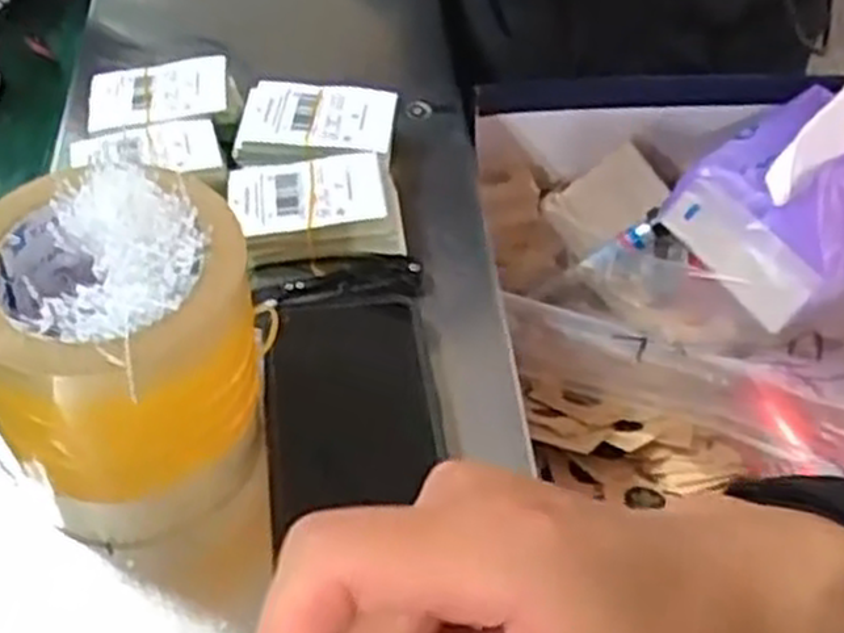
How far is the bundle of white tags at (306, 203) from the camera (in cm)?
51.6
